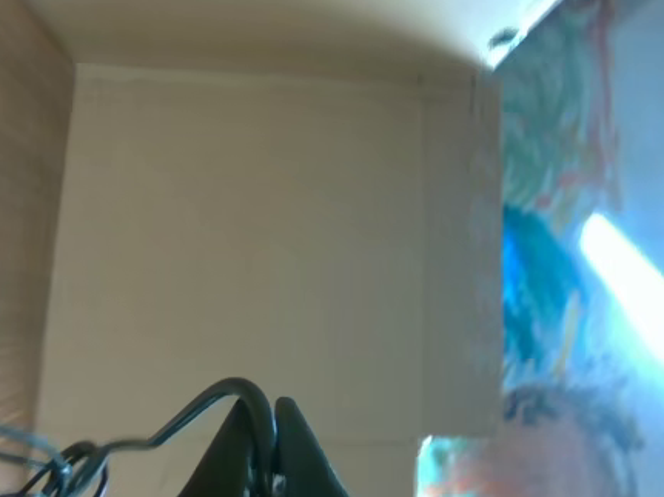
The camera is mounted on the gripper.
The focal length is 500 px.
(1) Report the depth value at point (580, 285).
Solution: about 255.0 centimetres
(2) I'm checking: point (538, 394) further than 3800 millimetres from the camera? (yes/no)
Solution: no
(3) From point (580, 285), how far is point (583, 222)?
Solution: about 31.3 centimetres
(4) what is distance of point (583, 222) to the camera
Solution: about 260.0 centimetres
